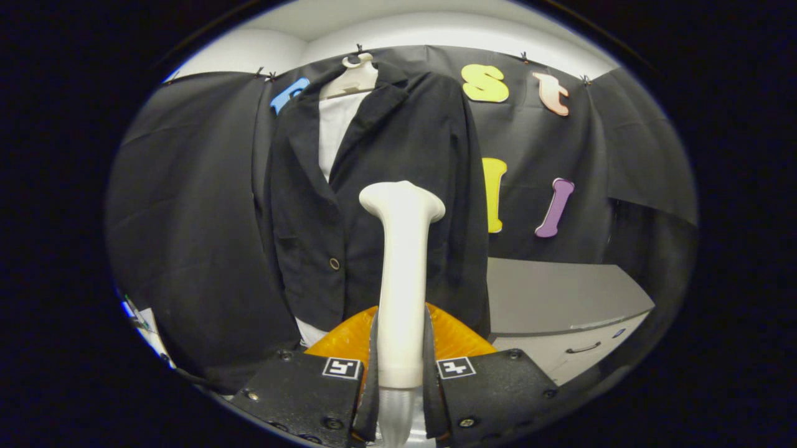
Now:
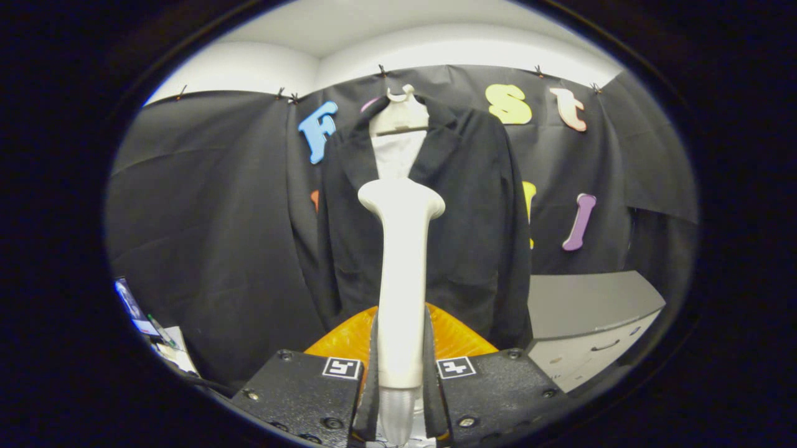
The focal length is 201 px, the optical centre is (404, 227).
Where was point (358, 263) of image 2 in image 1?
[295, 228]
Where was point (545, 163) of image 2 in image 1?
[519, 143]
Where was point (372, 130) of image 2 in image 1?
[322, 94]
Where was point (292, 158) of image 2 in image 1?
[261, 133]
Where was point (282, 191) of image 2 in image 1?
[247, 166]
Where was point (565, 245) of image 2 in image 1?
[538, 231]
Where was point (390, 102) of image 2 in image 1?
[346, 69]
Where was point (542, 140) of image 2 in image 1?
[518, 120]
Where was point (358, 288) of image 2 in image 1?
[294, 256]
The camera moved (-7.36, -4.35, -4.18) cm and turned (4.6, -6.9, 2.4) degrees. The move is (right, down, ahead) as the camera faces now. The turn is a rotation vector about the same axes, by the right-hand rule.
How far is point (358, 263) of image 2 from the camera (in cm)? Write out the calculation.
Same point in image 1: (295, 228)
Lens distortion: too large to triangulate
Depth ≈ 40.9 cm
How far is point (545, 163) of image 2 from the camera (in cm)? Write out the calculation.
Same point in image 1: (519, 143)
Lens distortion: too large to triangulate
Depth ≈ 60.0 cm
